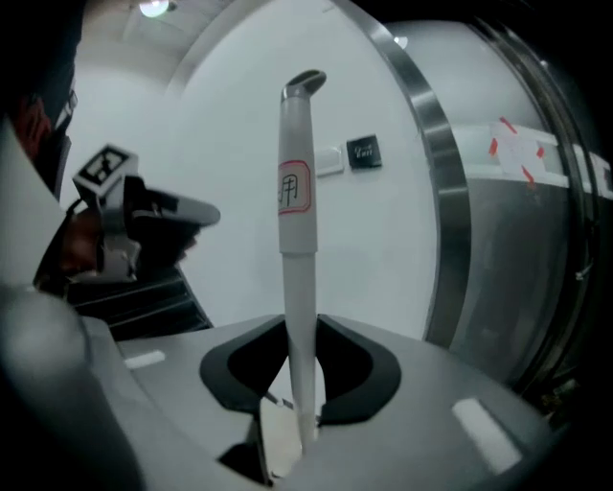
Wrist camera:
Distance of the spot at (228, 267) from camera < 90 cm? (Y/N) Y
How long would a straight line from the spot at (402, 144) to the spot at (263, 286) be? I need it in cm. Best guess: 68.9 cm.
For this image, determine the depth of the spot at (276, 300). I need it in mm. It's 564 mm away.
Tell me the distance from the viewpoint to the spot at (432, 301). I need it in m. Approximately 0.287 m.
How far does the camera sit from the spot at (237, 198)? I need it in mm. 621 mm from the camera.
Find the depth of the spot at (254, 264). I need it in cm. 60.6 cm from the camera.
